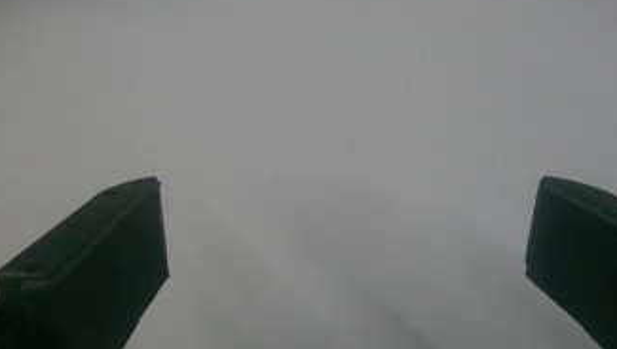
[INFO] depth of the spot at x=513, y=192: 16.1 cm.
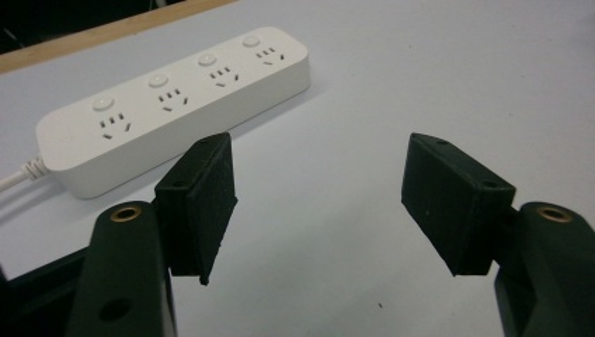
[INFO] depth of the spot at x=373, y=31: 32.4 cm.
